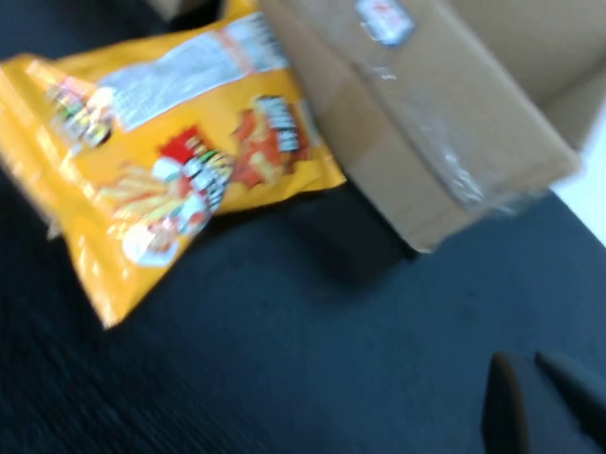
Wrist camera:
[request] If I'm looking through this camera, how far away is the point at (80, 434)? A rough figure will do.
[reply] 36 cm
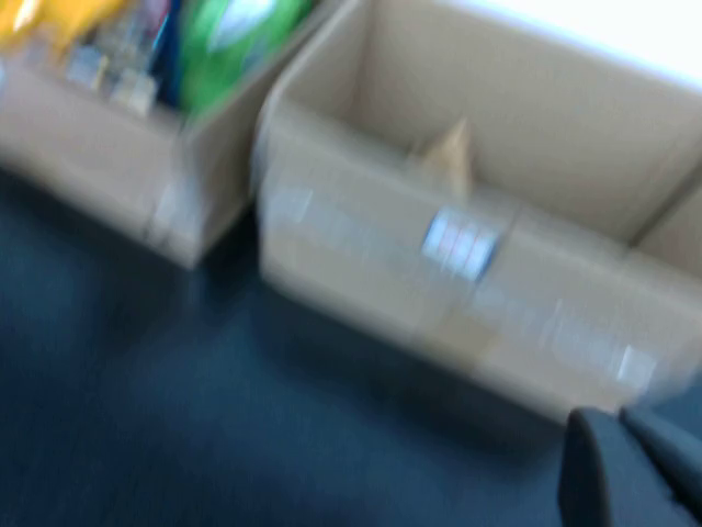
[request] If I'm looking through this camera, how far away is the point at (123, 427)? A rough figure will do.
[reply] 44 cm
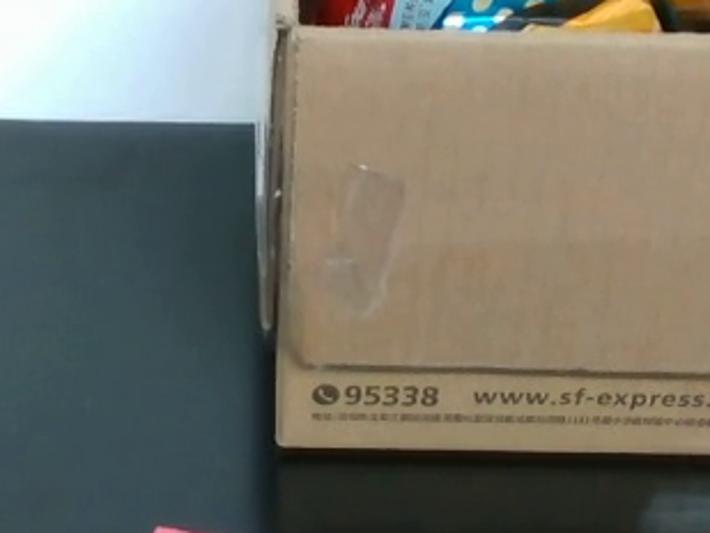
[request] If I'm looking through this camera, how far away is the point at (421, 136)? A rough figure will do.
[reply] 38 cm
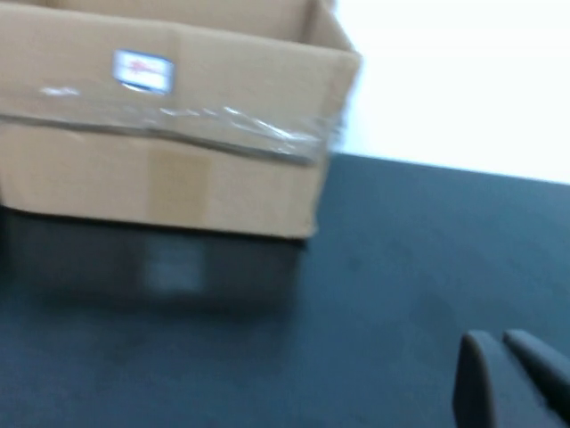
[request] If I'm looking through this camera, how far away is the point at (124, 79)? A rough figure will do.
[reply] 40 cm
